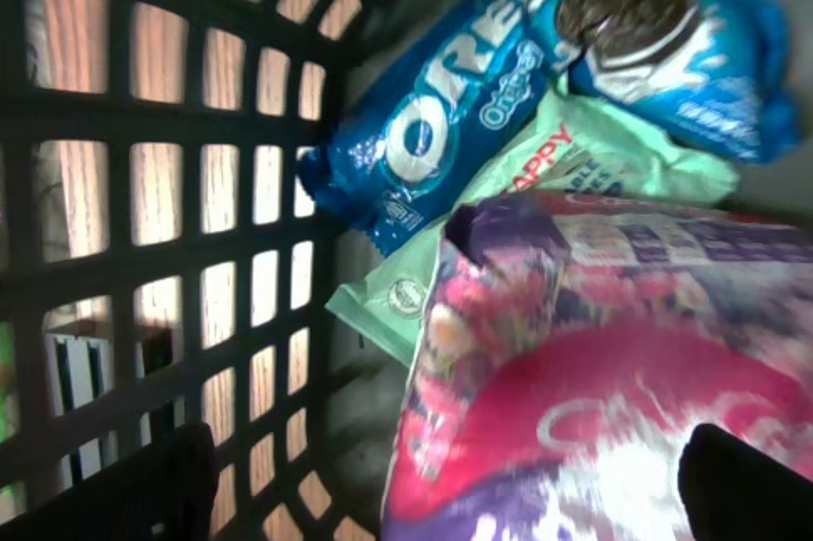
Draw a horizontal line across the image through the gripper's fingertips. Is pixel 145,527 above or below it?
below
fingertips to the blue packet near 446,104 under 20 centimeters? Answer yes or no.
yes
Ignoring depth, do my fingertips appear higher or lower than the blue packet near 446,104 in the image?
lower
